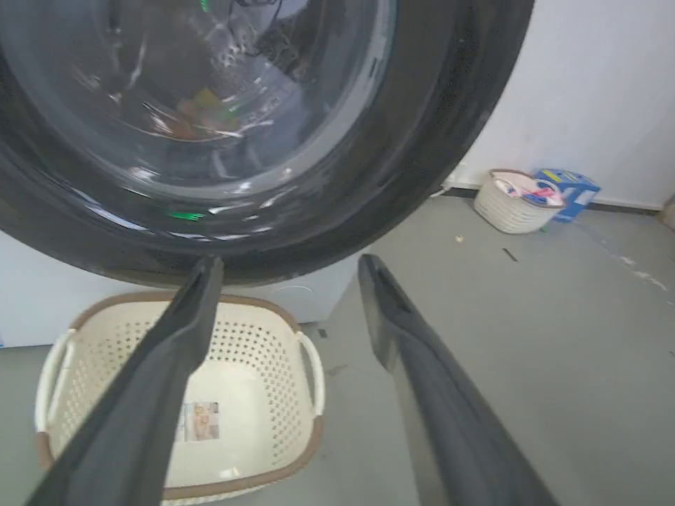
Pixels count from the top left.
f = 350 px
Question: How far is the surface at (418, 234) from where the picture was taken, in cm? Leave out the unit.
Answer: 114

Question: So which is further, the surface at (169, 147) or the surface at (273, 451)?
Answer: surface at (273, 451)

Question: How far does the camera sit from the surface at (261, 370), in cm? Leave out the unit.
Answer: 57

Question: So how far away from us is the surface at (223, 22) in this picture, in cm? Leave out the unit.
Answer: 31

Question: In three-dimensional space, how far apart are the surface at (98, 83) and the surface at (169, 147), in cm? Leave out the unit.
Answer: 9

Question: How big is the depth gap between the surface at (568, 387) and the surface at (98, 83), in cm? Leave out the unit.
Answer: 57

Question: distance from the surface at (223, 22) to the surface at (418, 234), in cm? Leave out the unit.
Answer: 92

